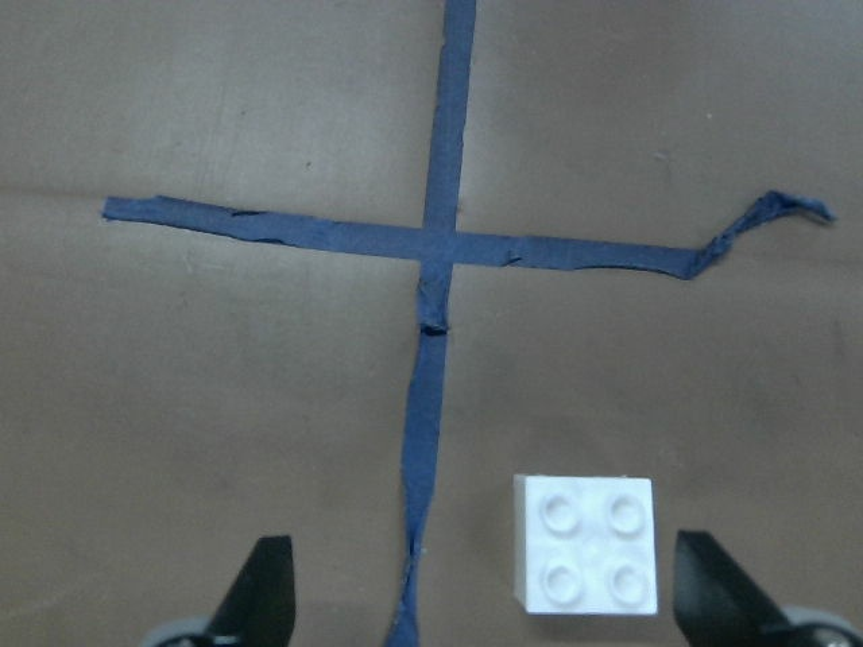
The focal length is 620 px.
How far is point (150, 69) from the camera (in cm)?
20.5
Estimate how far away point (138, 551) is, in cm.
17.2
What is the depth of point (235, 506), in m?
0.175
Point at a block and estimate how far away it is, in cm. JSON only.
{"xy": [585, 553], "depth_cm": 15.5}
